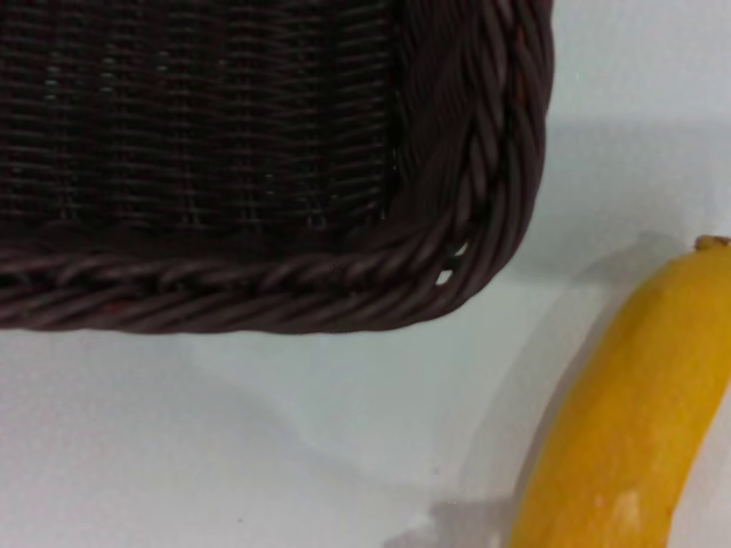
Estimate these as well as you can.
Is the banana further back in the scene than pixel x=530, y=313?
Answer: No.
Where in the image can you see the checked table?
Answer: No checked table in view, so I can't say.
